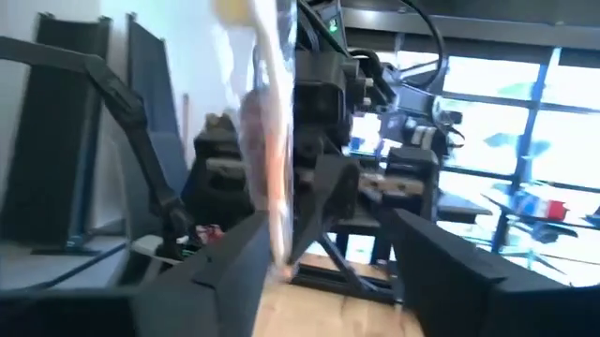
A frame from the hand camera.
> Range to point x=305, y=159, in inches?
Its depth is about 9.2 inches.
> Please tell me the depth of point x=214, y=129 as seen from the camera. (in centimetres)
About 23.4 centimetres from the camera.
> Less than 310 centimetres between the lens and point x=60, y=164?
yep
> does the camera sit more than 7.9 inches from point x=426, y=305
nope
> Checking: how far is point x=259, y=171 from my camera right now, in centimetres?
The camera is 15.0 centimetres from point x=259, y=171.
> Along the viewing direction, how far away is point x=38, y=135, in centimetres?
About 231.4 centimetres from the camera.
